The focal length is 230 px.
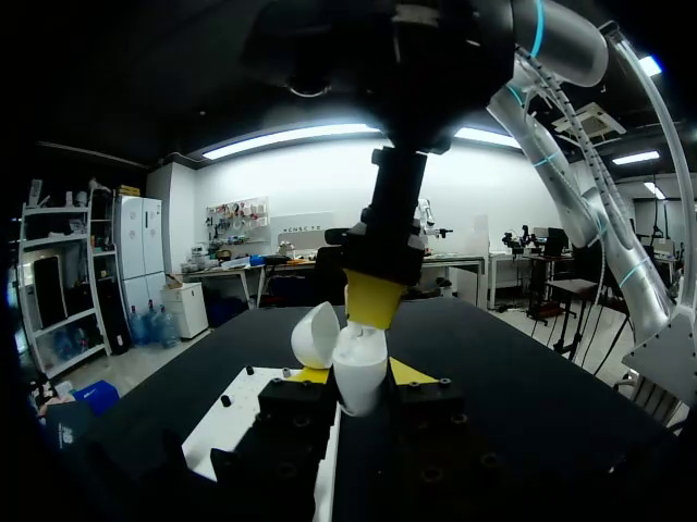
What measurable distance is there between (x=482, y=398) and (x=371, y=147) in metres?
3.40

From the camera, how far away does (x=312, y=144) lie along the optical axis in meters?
2.95

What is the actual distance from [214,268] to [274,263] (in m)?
1.01

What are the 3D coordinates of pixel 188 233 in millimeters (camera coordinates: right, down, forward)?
(-2827, -656, 2872)

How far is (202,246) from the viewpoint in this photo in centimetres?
290.2

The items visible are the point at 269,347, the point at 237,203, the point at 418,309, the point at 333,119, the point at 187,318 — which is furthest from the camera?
the point at 237,203

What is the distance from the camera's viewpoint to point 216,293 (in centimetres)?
289.6

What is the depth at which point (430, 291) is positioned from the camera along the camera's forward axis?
298.0 centimetres

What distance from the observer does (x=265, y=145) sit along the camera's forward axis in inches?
112.64

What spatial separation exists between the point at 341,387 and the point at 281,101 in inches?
136.17

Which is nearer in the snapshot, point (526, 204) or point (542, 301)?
point (542, 301)

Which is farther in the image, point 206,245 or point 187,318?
point 206,245

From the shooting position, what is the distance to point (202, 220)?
3.00m

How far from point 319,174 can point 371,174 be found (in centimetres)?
73.6

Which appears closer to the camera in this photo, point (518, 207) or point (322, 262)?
point (322, 262)

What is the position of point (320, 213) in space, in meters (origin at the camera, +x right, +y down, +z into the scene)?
(-0.596, -0.822, 3.027)

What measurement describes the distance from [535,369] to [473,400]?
0.13 meters

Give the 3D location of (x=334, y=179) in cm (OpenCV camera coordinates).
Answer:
(-41.2, -131.1, 300.2)

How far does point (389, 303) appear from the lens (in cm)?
8.8

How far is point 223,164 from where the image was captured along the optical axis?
2.93 m

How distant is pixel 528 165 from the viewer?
2975 mm

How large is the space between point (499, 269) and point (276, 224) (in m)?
3.36

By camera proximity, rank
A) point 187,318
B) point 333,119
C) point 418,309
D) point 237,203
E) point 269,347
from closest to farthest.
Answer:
point 269,347, point 418,309, point 187,318, point 333,119, point 237,203
